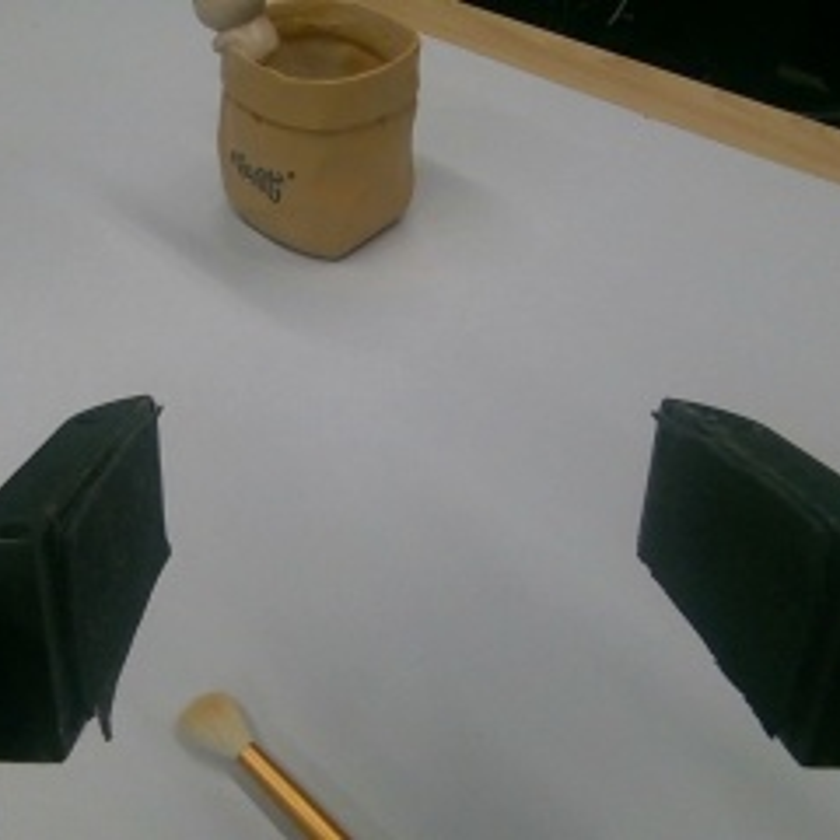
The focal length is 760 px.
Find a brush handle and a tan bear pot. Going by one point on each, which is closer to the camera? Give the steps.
Brush handle: at (292, 792), depth ≈ 18.1 cm
Tan bear pot: at (320, 103), depth ≈ 26.5 cm
Compare the depths: 18.1 < 26.5
Closer: brush handle
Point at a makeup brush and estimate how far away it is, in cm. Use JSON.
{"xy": [211, 719], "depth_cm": 19.4}
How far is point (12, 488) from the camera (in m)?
0.079
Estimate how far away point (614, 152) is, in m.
0.370
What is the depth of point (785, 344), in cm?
28.1
